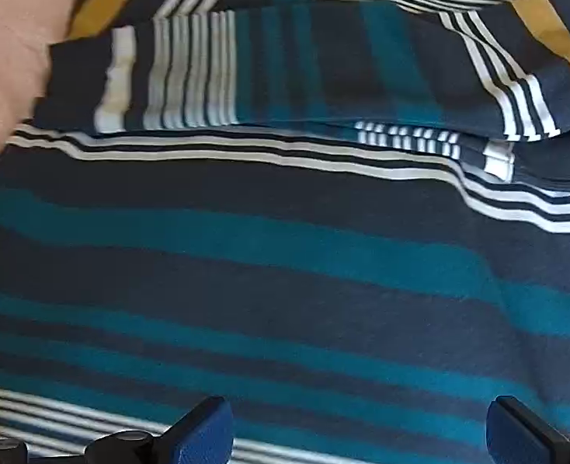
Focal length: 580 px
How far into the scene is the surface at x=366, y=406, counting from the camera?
24.1 centimeters
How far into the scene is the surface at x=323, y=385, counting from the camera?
24.6 centimeters
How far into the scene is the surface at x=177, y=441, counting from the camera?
9.5 centimeters
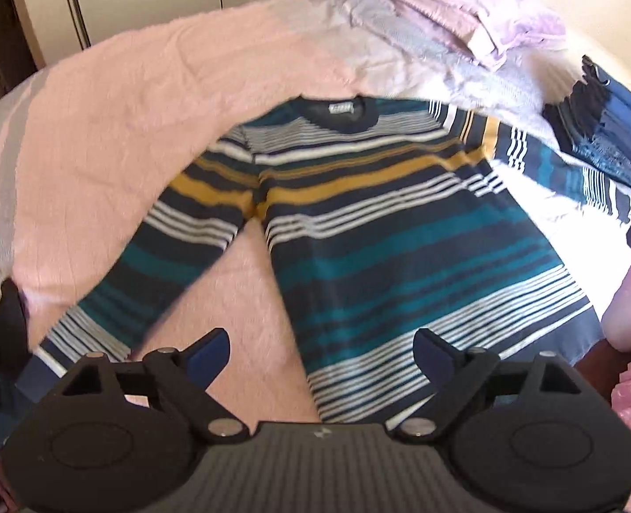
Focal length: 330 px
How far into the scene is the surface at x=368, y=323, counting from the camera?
36.1 centimeters
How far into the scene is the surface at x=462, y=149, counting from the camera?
53.2 centimeters
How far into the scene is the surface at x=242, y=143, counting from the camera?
52.8 centimeters
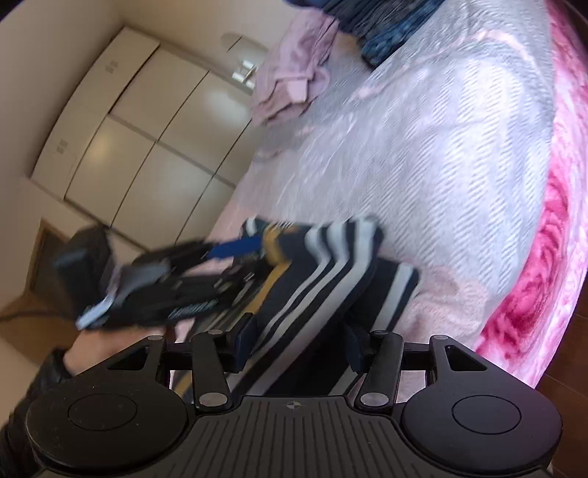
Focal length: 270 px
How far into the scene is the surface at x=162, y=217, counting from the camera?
241.5 centimeters
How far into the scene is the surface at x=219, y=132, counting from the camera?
221.6 centimeters
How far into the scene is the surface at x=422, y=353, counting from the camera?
8.4 centimeters
